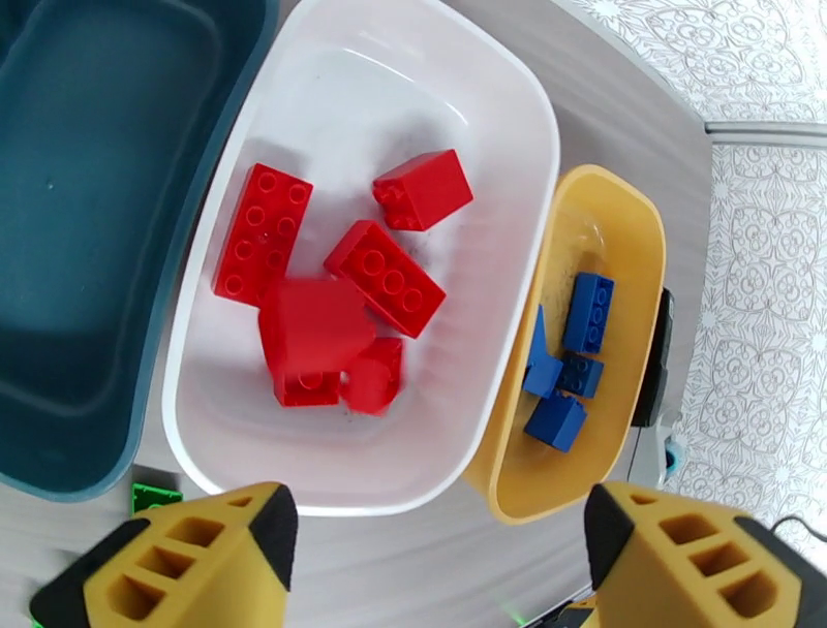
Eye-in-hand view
Input: Swinging the camera to the left, is the green block near (148,498) lost from view earlier or later than the middle of the current shot?
Output: later
Input: If a crop mistakenly cut the green block near (148,498) out of the photo, which half was kept, left or right?
Output: right
Input: Would a small pan to the left move the dark teal tub near (122,92) closer to the edge of the picture?
Output: no
